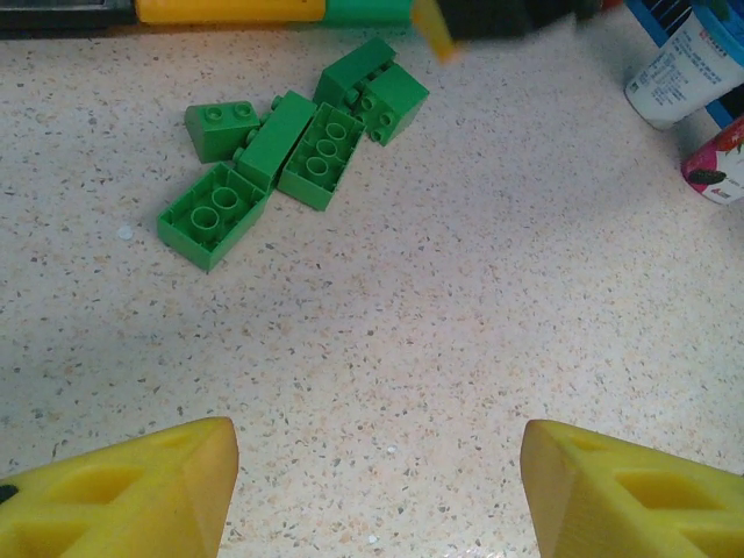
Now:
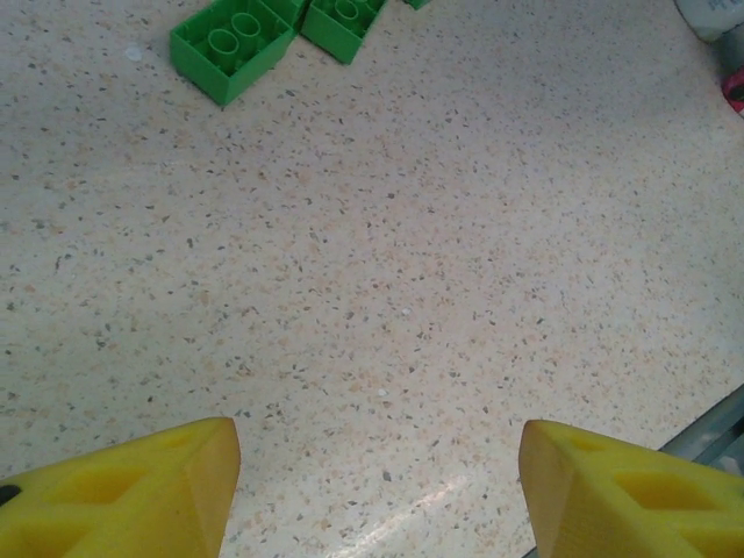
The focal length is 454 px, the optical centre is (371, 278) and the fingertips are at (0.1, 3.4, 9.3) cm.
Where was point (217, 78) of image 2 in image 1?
[200, 252]
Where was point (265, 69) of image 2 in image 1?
[246, 229]
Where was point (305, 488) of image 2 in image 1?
out of view
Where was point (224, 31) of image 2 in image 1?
[206, 208]
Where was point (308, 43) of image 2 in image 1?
[285, 196]
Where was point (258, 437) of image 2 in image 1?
out of view
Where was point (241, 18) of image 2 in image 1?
[220, 192]
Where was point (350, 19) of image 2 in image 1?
[321, 175]
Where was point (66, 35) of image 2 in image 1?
[65, 225]
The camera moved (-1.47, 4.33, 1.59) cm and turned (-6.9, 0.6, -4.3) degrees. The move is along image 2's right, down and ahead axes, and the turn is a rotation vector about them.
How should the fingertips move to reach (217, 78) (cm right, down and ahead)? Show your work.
Same point in image 1: (200, 252)
Lens distortion: small
Without the rotation = (200, 252) rotated by (6.9, -0.6, 4.3) degrees = (196, 183)
Parallax in y = 183 − 78 = 105 px
Pixels from centre = 183 − 278 = -95 px
Depth = (focal length × move down − pixels from centre × move ahead) ÷ parallax = (454 × 4.33 − (-95) × 1.59) ÷ 105 = (1965.82 − (-151.05)) ÷ 105 = 2116.87 ÷ 105 = 20.2 cm
Right of the camera = (x − centre x) × depth ÷ focal length = (217 − 371) × 20.2 ÷ 454 = -6.9 cm
Down from the camera = (y − centre y) × depth ÷ focal length = (78 − 278) × 20.2 ÷ 454 = -8.9 cm
From the fingertips = (right, down, depth) − fingertips = (-6.9, -8.9, 20.2) − (0.1, 3.4, 9.3) = (-7.0, -12.3, 10.9) cm
Between the fingers? no
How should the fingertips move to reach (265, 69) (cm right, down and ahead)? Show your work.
Same point in image 1: (246, 229)
Lens distortion: small
Without the rotation = (246, 229) rotated by (6.9, -0.6, 4.3) degrees = (244, 163)
Parallax in y = 163 − 69 = 94 px
Pixels from centre = 163 − 278 = -115 px
Depth = (focal length × move down − pixels from centre × move ahead) ÷ parallax = (454 × 4.33 − (-115) × 1.59) ÷ 94 = (1965.82 − (-182.85)) ÷ 94 = 2148.67 ÷ 94 = 22.9 cm
Right of the camera = (x − centre x) × depth ÷ focal length = (265 − 371) × 22.9 ÷ 454 = -5.3 cm
Down from the camera = (y − centre y) × depth ÷ focal length = (69 − 278) × 22.9 ÷ 454 = -10.5 cm
From the fingertips = (right, down, depth) − fingertips = (-5.3, -10.5, 22.9) − (0.1, 3.4, 9.3) = (-5.4, -13.9, 13.6) cm
Between the fingers? no
